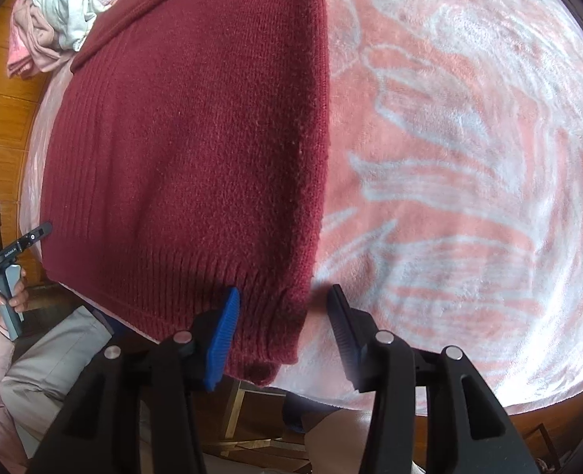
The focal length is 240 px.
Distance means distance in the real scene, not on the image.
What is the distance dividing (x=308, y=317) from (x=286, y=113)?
0.362 ft

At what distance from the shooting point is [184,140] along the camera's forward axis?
0.412ft

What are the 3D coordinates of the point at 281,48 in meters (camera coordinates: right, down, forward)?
(-0.005, -0.113, 0.114)

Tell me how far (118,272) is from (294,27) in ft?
0.672

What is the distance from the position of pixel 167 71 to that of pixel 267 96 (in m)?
0.085

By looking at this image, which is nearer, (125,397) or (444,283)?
(125,397)

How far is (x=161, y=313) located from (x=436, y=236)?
0.166 meters

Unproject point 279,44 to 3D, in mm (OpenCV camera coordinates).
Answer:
(-6, -117, 114)

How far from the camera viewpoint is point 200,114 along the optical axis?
12.4 cm

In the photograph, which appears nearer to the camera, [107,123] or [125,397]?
[125,397]

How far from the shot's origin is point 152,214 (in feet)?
0.429

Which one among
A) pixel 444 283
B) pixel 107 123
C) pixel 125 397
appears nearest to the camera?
pixel 125 397

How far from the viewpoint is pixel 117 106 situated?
5.23 inches

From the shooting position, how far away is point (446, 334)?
0.110 meters

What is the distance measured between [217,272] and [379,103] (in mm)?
130

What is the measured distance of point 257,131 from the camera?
0.119 m

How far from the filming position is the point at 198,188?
125mm

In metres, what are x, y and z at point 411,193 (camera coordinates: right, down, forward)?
(0.064, -0.023, 0.117)

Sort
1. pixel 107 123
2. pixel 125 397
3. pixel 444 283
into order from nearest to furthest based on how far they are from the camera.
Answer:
pixel 125 397
pixel 444 283
pixel 107 123

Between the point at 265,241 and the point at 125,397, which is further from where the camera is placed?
the point at 265,241

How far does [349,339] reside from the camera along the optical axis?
0.277ft

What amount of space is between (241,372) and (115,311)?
0.352ft

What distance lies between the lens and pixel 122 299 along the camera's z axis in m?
0.140
